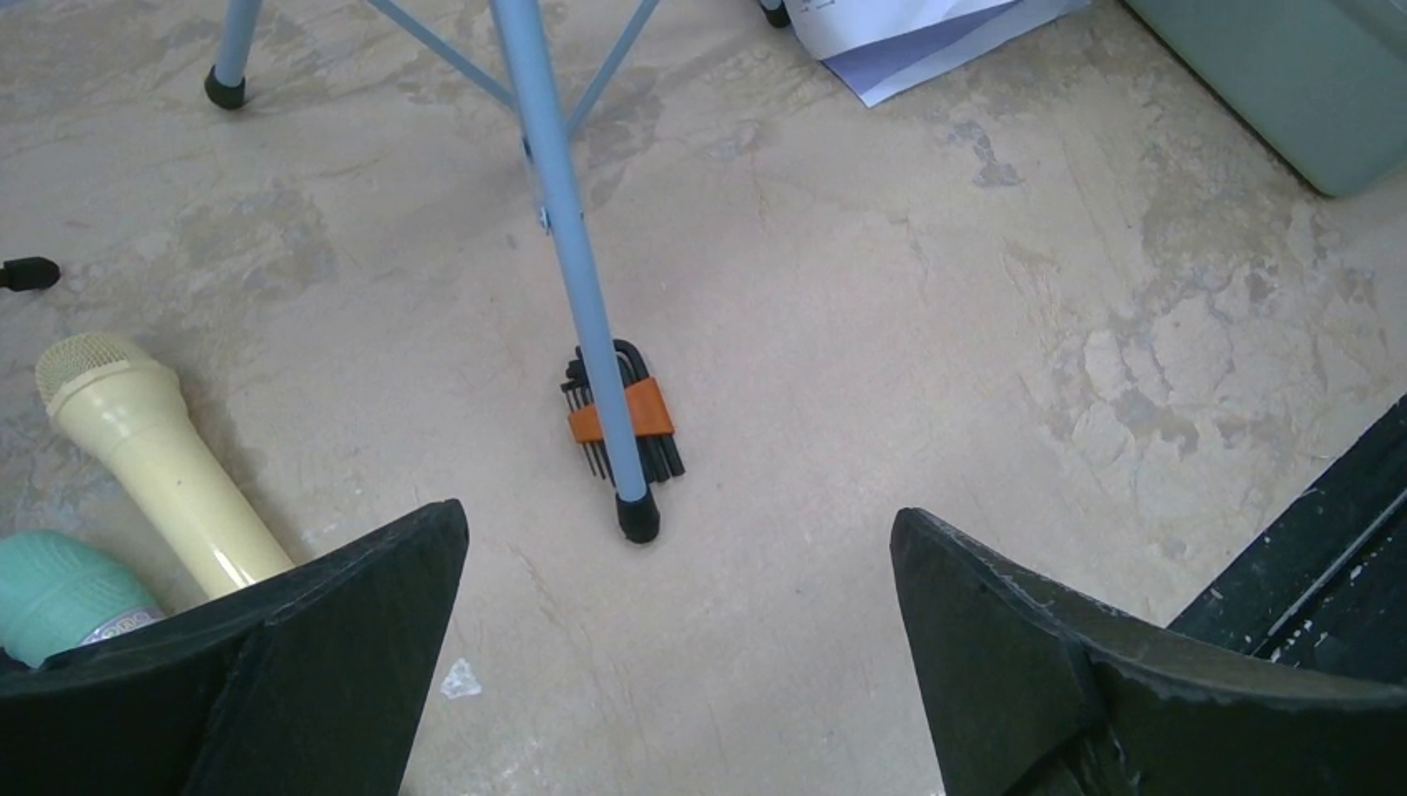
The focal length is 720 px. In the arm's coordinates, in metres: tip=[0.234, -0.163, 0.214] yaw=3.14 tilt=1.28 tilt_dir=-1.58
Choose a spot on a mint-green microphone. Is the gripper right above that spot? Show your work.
Mint-green microphone: at (75, 601)
Where the gripper would land: (677, 639)
Error right in the image ≈ -0.243 m
Error up in the image ≈ 0.007 m
Image right, in the arm's axes = (cos(yaw), sin(yaw)) = (cos(3.14), sin(3.14)) = (-1.000, 0.002)
Image up, in the arm's axes = (-sin(yaw), cos(yaw)) = (-0.002, -1.000)
Move = error right × image right + error up × image up = -0.243 × (-1.000, 0.002) + 0.007 × (-0.002, -1.000) = (0.243, -0.007) m
New position = tip + move = (0.234, -0.163) + (0.243, -0.007) = (0.477, -0.170) m
Distance to move = √(0.243² + (-0.007)²) = 0.243 m
Lined up (within 0.02 m)? 0.243 ≥ 0.02, so no
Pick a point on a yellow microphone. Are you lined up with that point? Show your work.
Yellow microphone: at (110, 390)
Where the gripper would land: (677, 639)
Error right in the image ≈ -0.256 m
Error up in the image ≈ 0.097 m
Image right, in the arm's axes = (cos(yaw), sin(yaw)) = (cos(3.14), sin(3.14)) = (-1.000, 0.002)
Image up, in the arm's axes = (-sin(yaw), cos(yaw)) = (-0.002, -1.000)
Move = error right × image right + error up × image up = -0.256 × (-1.000, 0.002) + 0.097 × (-0.002, -1.000) = (0.256, -0.098) m
New position = tip + move = (0.234, -0.163) + (0.256, -0.098) = (0.490, -0.261) m
Distance to move = √(0.256² + (-0.098)²) = 0.274 m
Lined up (within 0.02 m)? 0.274 ≥ 0.02, so no
